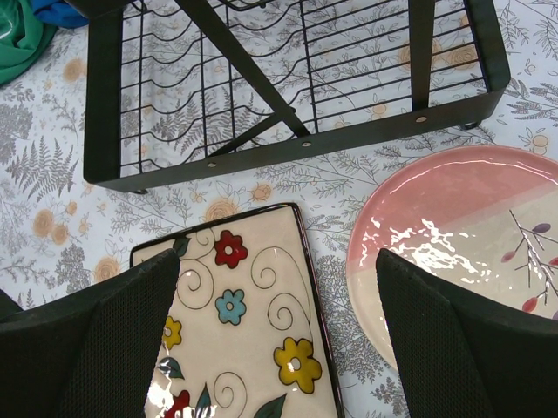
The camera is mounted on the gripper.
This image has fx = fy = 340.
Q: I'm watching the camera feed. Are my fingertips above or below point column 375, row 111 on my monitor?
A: below
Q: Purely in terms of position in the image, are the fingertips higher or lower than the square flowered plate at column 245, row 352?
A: higher
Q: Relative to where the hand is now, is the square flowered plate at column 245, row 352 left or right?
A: left
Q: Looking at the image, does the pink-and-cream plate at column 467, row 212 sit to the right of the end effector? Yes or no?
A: yes
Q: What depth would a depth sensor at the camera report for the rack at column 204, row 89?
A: 41 cm
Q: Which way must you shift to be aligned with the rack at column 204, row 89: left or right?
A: left
